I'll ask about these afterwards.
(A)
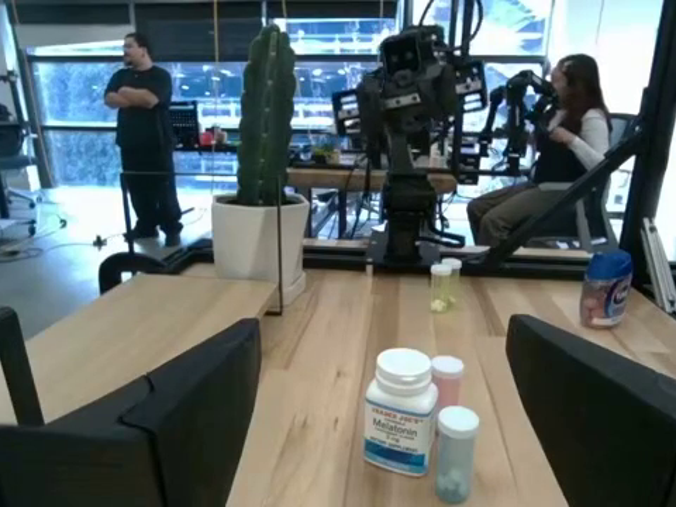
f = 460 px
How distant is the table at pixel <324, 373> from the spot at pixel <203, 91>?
Around 447.7 centimeters
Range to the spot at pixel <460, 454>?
Around 29.2 centimeters
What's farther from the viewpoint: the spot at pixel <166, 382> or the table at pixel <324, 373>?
The table at pixel <324, 373>
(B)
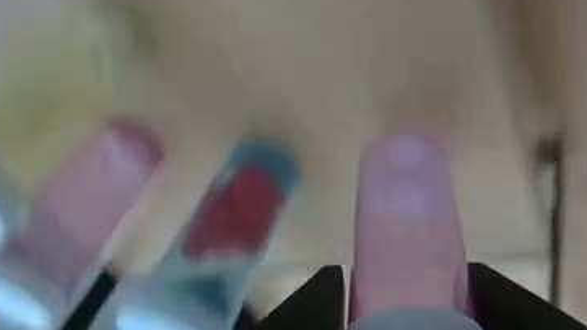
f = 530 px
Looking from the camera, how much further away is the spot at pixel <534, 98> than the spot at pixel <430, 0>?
Around 5.6 centimeters
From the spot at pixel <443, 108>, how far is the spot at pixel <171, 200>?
Around 11.0 centimeters
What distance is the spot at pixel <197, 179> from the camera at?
Around 18.1 centimeters
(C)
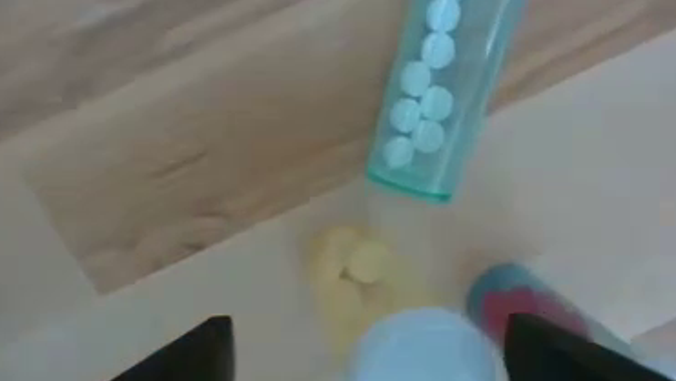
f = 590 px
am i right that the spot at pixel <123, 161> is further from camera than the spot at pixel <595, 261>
No
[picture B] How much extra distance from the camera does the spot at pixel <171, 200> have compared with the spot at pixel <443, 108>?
Around 6.9 centimeters
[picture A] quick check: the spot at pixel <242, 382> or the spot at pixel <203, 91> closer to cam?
The spot at pixel <242, 382>
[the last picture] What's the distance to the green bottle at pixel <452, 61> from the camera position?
Around 13.7 centimeters
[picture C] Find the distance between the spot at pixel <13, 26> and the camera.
Around 12.6 centimeters
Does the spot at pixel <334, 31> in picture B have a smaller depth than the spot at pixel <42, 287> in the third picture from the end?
Yes
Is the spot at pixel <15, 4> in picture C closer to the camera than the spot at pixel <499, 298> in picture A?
Yes
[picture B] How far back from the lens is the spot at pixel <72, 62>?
Around 16.2 centimeters
